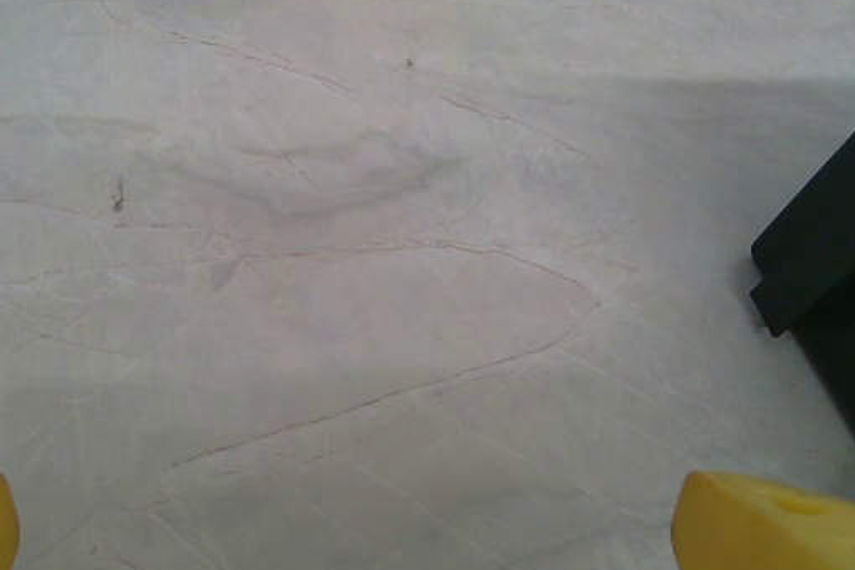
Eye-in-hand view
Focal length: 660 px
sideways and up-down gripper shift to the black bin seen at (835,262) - Right by 12 centimeters; up by 1 centimeter
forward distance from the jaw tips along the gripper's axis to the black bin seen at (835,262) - 7 centimeters
